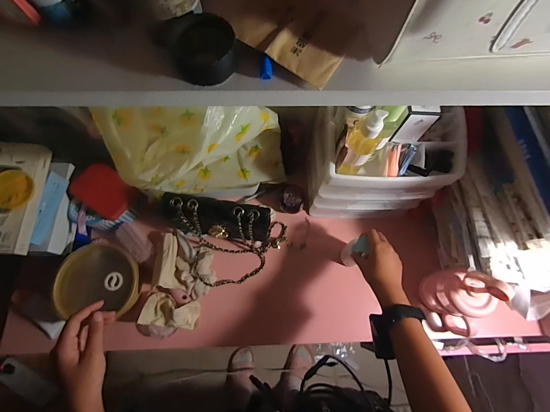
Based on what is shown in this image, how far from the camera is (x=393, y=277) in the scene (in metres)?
0.501

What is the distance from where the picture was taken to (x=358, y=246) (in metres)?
0.580

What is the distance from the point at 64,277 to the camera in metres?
0.563

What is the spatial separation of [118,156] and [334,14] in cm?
28.2

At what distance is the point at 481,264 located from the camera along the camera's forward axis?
495 millimetres

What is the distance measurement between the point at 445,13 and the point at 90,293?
70.3cm

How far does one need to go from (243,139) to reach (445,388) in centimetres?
40.1

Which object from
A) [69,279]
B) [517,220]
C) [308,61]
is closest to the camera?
[308,61]

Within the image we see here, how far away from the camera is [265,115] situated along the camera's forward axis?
390mm

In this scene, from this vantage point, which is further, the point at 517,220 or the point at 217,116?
the point at 517,220

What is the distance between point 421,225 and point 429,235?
28mm

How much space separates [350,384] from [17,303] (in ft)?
3.693

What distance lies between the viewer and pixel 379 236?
0.553m

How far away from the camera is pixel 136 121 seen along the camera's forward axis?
40.6 centimetres

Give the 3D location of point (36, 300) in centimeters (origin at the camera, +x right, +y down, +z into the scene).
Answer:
(-49.8, 19.8, 60.9)

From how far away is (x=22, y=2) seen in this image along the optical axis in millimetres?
207

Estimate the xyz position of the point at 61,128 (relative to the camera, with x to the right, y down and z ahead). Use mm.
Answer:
(-410, -148, 560)

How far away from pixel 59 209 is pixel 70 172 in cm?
8.1

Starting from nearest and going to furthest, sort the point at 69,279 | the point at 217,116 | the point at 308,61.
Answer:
1. the point at 308,61
2. the point at 217,116
3. the point at 69,279

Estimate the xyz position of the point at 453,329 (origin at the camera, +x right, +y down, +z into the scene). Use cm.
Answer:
(37.0, 25.6, 60.5)

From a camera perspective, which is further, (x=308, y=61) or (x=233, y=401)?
(x=233, y=401)

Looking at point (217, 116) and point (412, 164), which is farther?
point (412, 164)

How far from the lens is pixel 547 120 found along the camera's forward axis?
16.88 inches
